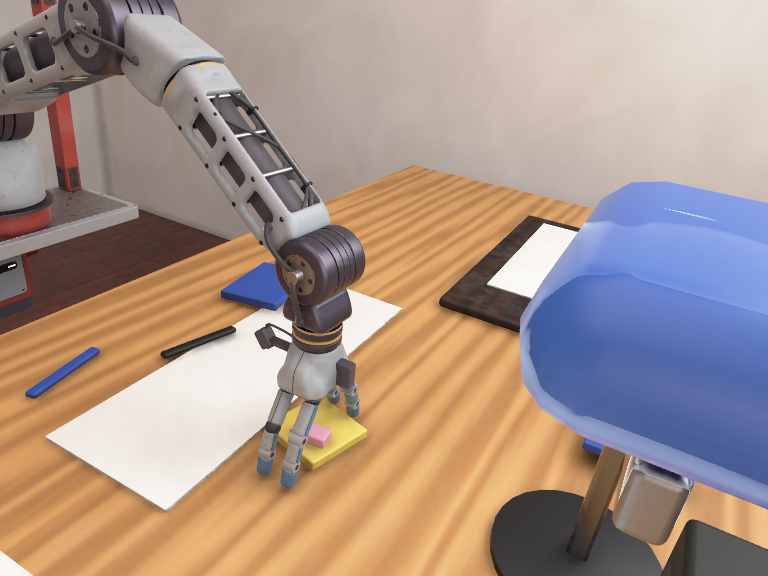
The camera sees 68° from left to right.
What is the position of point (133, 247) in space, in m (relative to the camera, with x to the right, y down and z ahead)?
(-1.301, -0.210, 2.966)

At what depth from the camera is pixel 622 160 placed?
209.0cm

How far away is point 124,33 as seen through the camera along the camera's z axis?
2.080 ft

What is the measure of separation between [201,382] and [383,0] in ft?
6.44

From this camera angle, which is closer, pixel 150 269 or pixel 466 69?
pixel 466 69

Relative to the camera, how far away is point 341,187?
2711mm

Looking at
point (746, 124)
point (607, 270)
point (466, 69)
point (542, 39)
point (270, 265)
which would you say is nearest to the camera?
point (607, 270)

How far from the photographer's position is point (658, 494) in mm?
239

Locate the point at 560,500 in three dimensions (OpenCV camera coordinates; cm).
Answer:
(21.9, 26.4, 71.0)

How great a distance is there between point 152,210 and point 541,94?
7.724ft

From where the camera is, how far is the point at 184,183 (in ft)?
10.49

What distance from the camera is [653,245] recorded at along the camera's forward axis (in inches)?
7.31

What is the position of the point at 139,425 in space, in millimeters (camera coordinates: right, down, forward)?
(-325, 183, 758)

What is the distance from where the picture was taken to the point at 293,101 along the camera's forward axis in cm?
266.9

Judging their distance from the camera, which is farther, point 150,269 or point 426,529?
point 150,269

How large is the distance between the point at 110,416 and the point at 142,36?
481 mm

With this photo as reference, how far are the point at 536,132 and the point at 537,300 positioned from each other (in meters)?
2.17

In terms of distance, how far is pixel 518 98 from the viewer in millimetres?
2187

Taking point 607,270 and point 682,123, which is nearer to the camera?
point 607,270

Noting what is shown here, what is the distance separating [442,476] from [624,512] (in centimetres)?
51.4

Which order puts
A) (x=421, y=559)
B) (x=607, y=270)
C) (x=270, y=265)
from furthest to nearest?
(x=270, y=265), (x=421, y=559), (x=607, y=270)

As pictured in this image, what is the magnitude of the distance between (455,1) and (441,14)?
7.1cm

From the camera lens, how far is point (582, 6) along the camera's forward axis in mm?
1978
